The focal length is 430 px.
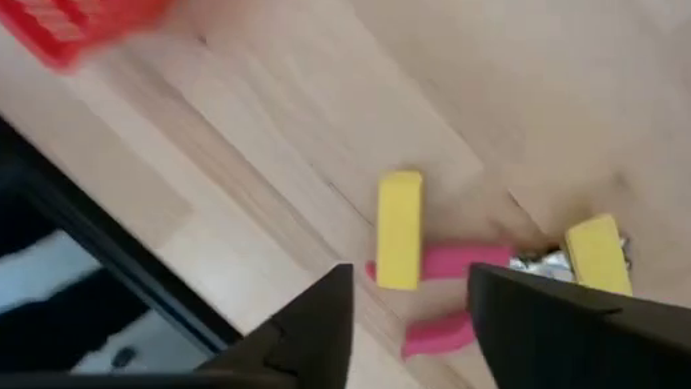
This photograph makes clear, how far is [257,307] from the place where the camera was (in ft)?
0.871

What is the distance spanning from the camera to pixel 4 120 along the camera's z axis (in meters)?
0.253

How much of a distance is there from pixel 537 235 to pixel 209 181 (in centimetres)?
17.7

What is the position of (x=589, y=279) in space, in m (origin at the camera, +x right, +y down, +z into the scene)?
(0.116, 0.040, 0.196)

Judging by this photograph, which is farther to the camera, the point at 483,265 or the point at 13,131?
the point at 13,131

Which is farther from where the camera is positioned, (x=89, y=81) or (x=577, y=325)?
(x=89, y=81)

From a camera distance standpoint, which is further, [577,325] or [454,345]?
[454,345]

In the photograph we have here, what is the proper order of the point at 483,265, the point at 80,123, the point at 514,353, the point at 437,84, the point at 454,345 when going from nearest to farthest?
the point at 514,353
the point at 483,265
the point at 437,84
the point at 454,345
the point at 80,123

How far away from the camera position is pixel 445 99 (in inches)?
8.04

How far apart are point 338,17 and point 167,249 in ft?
0.542

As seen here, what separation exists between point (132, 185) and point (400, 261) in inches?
6.18

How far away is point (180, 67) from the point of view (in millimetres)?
224

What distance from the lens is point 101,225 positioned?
0.261 meters

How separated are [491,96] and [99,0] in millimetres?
164

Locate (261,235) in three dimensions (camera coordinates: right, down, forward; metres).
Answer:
(-0.047, 0.023, 0.248)

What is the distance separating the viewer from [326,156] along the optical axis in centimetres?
22.5

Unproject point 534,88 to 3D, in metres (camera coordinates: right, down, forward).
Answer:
(0.087, -0.049, 0.195)

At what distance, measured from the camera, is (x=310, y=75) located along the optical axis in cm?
21.2

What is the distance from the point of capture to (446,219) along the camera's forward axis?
0.224 m

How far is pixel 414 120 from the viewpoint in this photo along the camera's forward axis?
21.0 cm

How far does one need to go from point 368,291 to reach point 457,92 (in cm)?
11.9

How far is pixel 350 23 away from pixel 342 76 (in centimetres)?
2.4

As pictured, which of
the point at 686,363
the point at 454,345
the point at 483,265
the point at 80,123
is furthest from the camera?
the point at 80,123
